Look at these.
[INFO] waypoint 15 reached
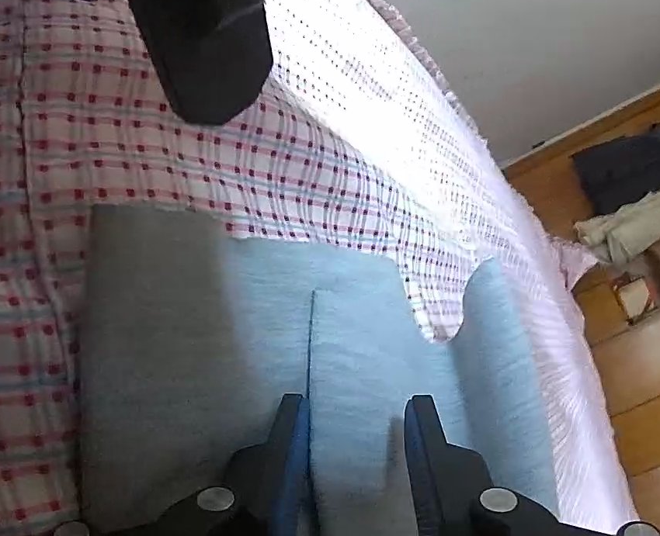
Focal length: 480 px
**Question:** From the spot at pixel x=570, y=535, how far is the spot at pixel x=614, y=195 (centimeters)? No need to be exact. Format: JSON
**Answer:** {"answer_cm": 304}

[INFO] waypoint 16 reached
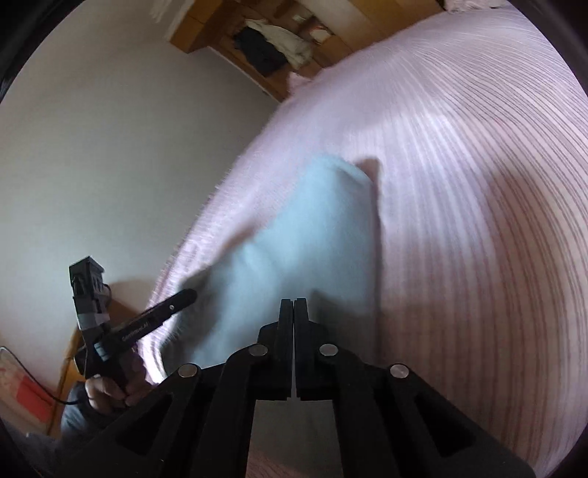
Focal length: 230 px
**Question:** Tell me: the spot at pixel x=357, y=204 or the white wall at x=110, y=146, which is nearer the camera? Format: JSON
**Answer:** {"answer": "spot at pixel x=357, y=204"}

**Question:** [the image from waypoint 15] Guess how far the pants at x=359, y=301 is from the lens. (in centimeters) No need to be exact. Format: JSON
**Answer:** {"answer_cm": 17}

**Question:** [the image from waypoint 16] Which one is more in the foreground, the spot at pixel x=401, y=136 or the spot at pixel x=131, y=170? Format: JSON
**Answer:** {"answer": "spot at pixel x=401, y=136"}

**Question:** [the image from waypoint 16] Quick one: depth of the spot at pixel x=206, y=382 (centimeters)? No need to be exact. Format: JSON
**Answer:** {"answer_cm": 6}

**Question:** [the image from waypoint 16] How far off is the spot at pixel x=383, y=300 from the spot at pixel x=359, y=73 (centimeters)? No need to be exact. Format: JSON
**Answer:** {"answer_cm": 65}

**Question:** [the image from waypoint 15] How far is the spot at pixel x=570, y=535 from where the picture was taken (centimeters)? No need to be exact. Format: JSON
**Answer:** {"answer_cm": 6}

